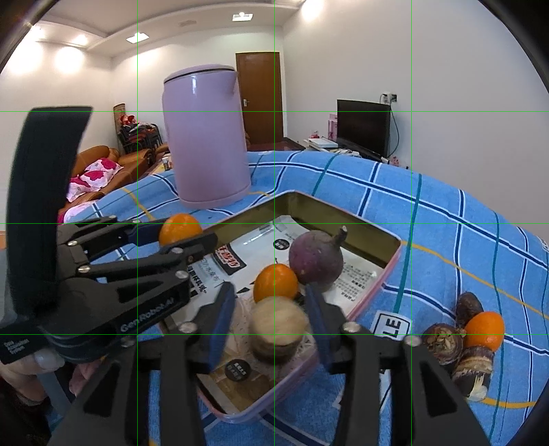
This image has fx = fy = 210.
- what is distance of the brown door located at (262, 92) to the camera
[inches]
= 140
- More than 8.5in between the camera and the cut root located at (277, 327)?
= Nope
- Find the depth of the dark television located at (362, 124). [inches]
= 61
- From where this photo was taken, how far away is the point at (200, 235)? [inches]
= 6
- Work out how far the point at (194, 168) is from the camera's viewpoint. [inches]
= 12
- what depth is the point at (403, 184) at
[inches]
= 10
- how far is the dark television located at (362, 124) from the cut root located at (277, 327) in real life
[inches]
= 77
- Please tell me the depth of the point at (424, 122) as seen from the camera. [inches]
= 40
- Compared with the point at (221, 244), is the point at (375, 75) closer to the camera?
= Nope
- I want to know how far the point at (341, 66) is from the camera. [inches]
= 66
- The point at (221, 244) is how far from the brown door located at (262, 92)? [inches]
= 174
